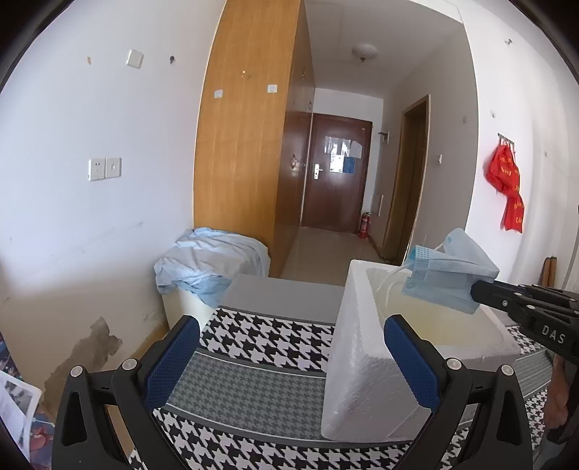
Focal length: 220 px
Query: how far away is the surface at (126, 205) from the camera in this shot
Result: Around 2.6 ft
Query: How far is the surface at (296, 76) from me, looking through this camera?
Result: Around 4.2 ft
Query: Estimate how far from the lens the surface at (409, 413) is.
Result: Around 0.5 ft
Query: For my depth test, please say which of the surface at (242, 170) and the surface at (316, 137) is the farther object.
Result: The surface at (316, 137)
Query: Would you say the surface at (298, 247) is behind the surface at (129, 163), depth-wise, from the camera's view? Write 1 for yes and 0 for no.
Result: 1
